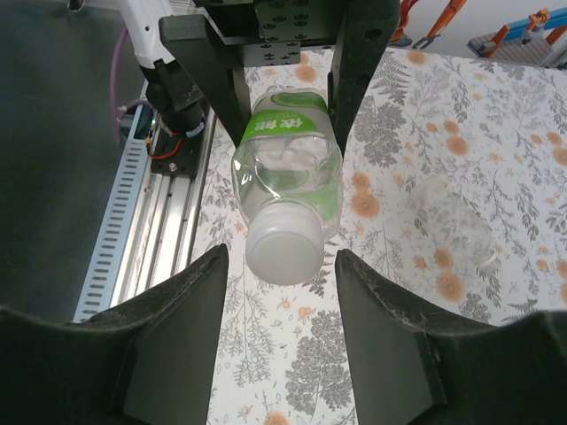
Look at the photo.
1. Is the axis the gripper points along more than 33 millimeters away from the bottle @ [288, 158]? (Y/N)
N
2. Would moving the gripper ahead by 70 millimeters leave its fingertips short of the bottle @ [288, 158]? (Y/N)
N
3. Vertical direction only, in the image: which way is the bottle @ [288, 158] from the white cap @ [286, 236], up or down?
up
